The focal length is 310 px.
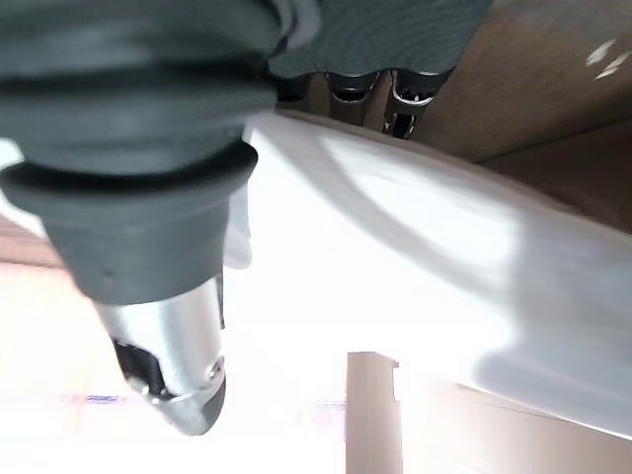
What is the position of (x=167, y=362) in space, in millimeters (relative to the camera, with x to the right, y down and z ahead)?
(-95, 79, 223)

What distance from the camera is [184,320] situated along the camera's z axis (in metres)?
0.203

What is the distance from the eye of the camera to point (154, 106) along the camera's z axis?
0.406ft

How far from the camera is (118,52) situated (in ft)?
0.367

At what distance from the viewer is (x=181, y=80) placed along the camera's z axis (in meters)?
0.125

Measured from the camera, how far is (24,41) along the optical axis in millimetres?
109

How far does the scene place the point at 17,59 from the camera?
113mm

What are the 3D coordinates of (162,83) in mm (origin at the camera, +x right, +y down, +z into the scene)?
(-54, -65, 122)

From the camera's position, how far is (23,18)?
10.9cm

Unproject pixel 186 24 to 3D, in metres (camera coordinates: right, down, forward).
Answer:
(-0.044, -0.087, 0.119)

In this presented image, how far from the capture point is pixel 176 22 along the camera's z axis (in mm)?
117

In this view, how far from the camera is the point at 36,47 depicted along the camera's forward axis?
11.1 cm
